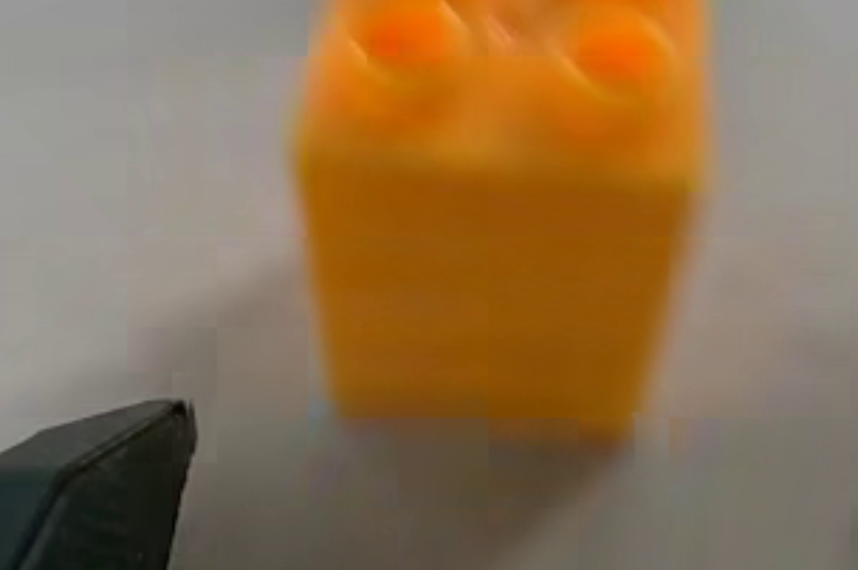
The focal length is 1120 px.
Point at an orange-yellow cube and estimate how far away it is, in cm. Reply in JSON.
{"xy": [503, 105], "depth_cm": 8.2}
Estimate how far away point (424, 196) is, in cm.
8.3
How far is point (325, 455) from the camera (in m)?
0.10
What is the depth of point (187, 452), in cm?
10.4
